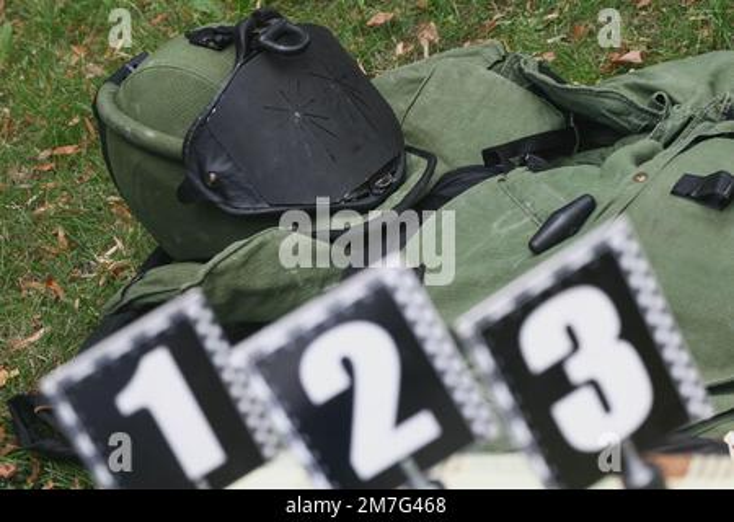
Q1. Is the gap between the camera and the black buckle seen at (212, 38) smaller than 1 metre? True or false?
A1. false

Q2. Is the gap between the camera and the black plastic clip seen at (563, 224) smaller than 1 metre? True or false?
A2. false

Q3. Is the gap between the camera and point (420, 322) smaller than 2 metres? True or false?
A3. true

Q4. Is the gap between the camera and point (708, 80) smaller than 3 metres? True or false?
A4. true

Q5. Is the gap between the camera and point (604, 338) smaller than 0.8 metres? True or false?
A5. false

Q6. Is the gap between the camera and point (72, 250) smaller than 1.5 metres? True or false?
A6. false

